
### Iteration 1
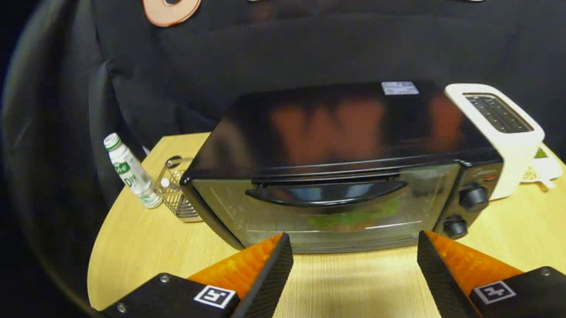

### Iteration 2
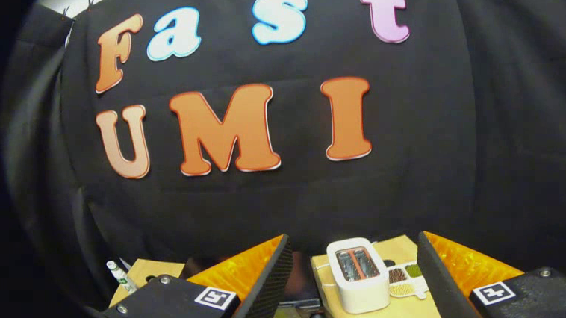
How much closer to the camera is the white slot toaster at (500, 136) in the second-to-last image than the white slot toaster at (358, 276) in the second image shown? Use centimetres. 23.4 centimetres.
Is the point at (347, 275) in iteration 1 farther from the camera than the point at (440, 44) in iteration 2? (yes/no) No.
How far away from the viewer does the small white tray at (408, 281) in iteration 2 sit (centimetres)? 53.8 centimetres.
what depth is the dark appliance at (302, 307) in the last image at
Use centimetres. 36.5 centimetres.
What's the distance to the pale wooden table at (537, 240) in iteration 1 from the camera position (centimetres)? 20.9 centimetres.
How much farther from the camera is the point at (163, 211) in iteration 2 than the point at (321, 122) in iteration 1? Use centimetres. 58.2 centimetres.
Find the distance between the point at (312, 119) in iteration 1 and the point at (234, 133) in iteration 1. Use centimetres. 9.3 centimetres.
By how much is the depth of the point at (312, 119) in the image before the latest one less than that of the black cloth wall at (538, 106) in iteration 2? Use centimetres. 20.5 centimetres.
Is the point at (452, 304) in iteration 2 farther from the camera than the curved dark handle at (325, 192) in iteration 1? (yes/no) No.
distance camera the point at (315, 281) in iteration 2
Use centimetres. 44.7 centimetres.
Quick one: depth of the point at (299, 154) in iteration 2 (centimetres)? 79.5 centimetres.
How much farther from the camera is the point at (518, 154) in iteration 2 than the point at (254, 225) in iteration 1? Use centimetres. 32.0 centimetres.
